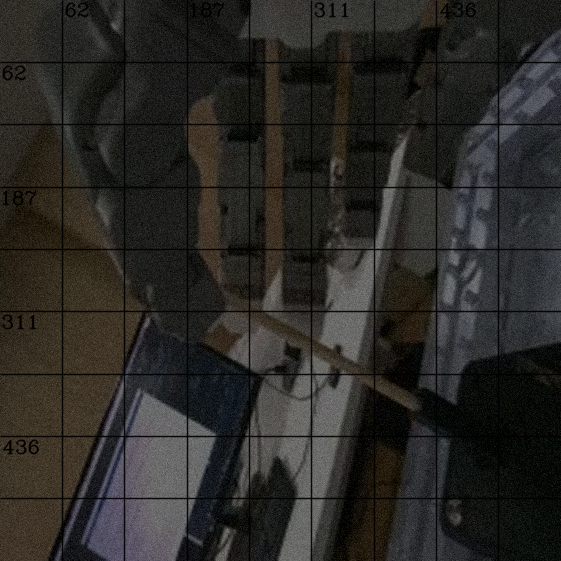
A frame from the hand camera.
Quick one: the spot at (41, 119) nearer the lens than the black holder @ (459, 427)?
no
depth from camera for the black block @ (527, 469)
approximately 14.2 cm
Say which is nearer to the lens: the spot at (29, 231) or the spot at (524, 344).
the spot at (524, 344)
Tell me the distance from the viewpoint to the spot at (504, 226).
approximately 22.1 cm
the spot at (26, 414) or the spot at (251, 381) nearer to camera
the spot at (251, 381)
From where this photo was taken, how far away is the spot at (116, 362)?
approximately 238.1 cm
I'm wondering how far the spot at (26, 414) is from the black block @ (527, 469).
approximately 277.8 cm
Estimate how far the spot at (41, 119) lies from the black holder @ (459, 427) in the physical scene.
approximately 294.5 cm
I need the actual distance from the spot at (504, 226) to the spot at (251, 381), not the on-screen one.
approximately 68.9 cm
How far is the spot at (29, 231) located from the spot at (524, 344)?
approximately 294.1 cm
